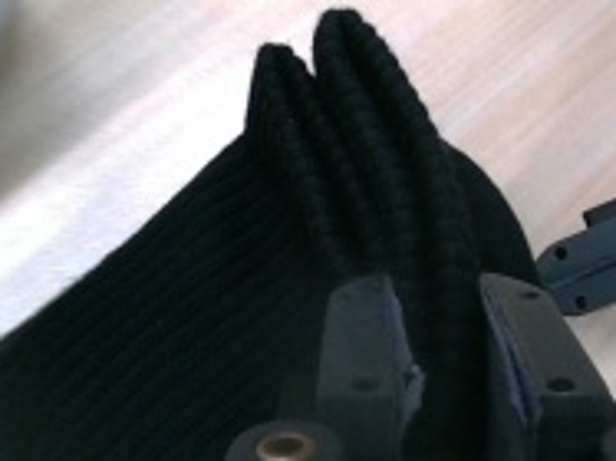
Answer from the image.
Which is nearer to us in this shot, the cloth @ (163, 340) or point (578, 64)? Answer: the cloth @ (163, 340)
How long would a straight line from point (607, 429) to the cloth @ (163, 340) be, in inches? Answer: 3.8 inches
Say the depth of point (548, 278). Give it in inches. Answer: 6.0 inches
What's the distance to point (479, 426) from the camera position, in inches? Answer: 3.6 inches
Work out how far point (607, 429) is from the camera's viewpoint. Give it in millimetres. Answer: 71 millimetres
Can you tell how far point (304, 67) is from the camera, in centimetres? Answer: 17.0 centimetres
